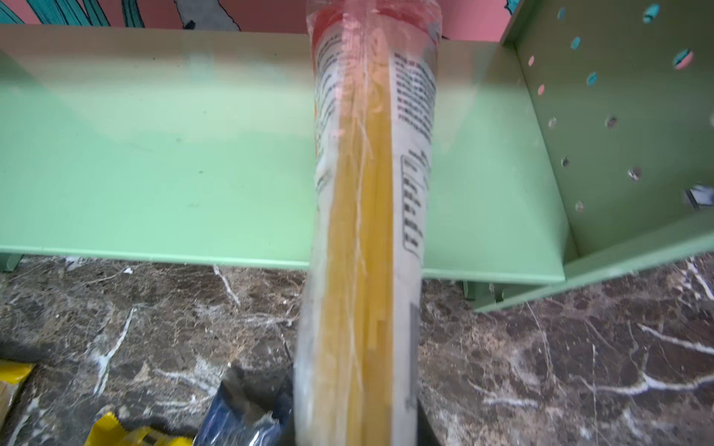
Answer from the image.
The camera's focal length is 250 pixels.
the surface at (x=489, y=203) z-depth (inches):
6.1
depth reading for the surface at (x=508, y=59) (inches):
8.1
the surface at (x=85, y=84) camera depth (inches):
7.6
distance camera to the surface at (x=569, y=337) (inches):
9.6
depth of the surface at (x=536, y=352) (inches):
9.4
